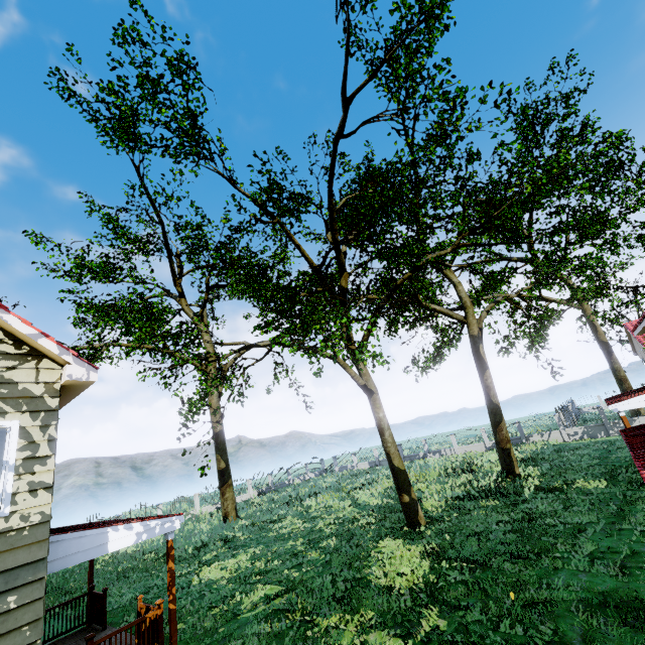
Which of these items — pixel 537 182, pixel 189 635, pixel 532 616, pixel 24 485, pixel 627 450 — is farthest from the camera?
pixel 627 450

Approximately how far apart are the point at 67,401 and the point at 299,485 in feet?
113

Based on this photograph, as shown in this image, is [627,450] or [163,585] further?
[627,450]

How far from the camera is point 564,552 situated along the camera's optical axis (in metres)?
8.87

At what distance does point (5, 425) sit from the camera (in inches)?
204

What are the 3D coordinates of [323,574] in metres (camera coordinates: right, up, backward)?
(0.02, -8.64, -11.04)

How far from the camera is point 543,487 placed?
583 inches

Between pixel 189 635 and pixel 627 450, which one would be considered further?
pixel 627 450

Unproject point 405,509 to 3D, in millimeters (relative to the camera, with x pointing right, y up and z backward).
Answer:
(3575, -8039, -13867)

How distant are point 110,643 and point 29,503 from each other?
4.52 m

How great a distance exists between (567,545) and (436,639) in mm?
5126

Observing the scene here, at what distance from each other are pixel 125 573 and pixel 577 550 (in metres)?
19.7

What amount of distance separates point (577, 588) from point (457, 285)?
17.6 m

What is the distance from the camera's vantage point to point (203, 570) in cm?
1394

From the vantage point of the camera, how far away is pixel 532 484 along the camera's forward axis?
16469 millimetres

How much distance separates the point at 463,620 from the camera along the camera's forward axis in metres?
6.96

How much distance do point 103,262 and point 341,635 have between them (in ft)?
98.7

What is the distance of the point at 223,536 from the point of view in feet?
64.3

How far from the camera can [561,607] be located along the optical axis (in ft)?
21.9

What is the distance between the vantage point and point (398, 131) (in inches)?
503

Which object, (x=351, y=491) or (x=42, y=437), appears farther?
(x=351, y=491)

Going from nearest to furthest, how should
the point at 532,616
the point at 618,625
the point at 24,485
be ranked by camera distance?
the point at 24,485, the point at 618,625, the point at 532,616

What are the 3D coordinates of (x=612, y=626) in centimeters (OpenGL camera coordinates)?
(526, -551, -585)
